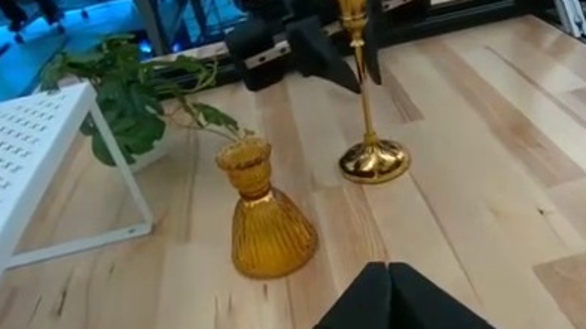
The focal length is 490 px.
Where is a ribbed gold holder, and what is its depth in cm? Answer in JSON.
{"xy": [274, 234], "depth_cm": 36.6}
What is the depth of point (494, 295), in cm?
32.4
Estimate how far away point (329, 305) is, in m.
0.341
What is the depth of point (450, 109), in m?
0.529
